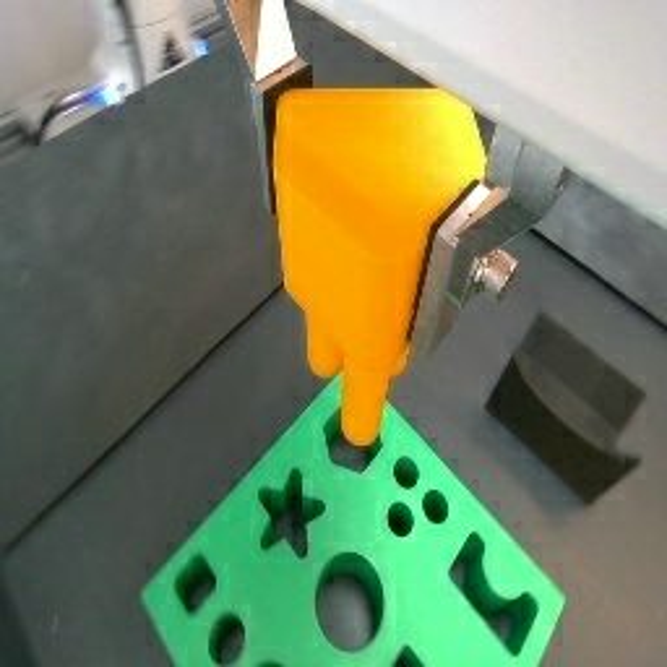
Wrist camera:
> I want to know how far the spot at pixel [561, 527] is from the camera. (in cm) Return JSON.
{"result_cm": 38.4}
> What is the depth separation between the spot at pixel [108, 644] and the spot at pixel [157, 415], the farther of the two (cm)? Return JSON.
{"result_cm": 9.5}
> Depth estimate for the spot at pixel [412, 577], please. (in cm) Return JSON.
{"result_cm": 31.4}
